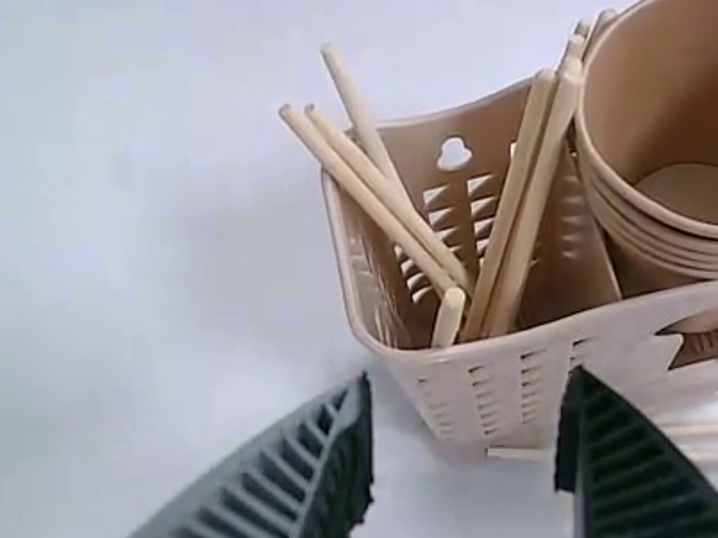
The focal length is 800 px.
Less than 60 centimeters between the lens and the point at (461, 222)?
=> yep
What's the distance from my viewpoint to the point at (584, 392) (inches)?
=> 4.9 inches
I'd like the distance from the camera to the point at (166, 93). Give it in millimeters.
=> 454 millimeters
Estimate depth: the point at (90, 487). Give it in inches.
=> 14.7 inches
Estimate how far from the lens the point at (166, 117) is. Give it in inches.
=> 17.6 inches
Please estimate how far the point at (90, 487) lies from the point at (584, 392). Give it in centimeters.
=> 30.4 centimeters
